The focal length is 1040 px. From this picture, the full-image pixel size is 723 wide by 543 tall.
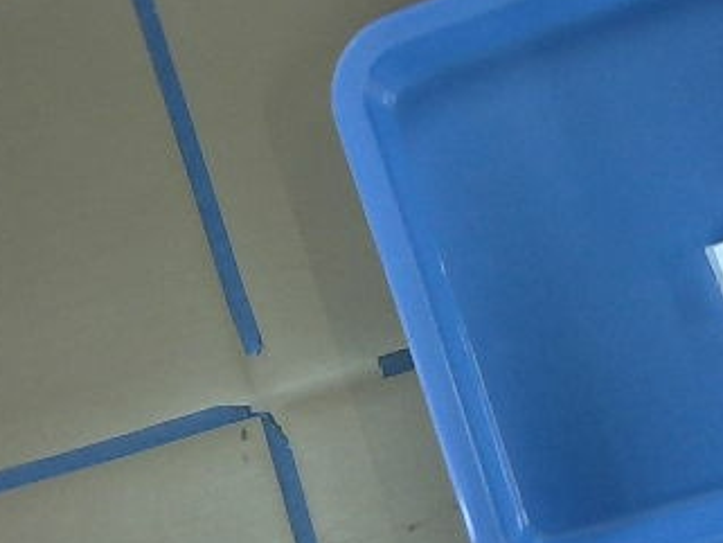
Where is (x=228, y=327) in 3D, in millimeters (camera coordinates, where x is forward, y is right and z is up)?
(500, -64, -27)

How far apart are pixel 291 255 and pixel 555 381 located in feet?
0.447

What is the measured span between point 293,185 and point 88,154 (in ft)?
0.339

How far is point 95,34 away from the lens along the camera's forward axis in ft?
1.675

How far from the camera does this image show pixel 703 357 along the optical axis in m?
0.474

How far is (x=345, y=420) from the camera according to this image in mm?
492

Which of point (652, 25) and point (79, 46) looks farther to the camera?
point (79, 46)

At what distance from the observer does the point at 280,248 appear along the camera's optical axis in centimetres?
49.8

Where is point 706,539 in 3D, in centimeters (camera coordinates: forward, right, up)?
(45.9, 15.0, -11.6)

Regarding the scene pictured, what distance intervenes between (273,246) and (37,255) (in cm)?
11.8

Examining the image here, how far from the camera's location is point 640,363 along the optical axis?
0.477 meters

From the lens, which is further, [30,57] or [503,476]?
[30,57]

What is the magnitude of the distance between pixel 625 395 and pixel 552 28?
0.555 ft

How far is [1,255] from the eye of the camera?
513 millimetres

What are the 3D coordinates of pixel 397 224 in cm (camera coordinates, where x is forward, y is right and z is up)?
(45.7, 1.6, 2.1)

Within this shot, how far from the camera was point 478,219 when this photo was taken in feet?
1.598

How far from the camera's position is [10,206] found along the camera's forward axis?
51.3 centimetres

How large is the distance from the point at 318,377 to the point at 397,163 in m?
0.108

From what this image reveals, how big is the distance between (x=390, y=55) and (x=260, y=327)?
5.62 inches

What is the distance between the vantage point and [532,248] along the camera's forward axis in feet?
1.588
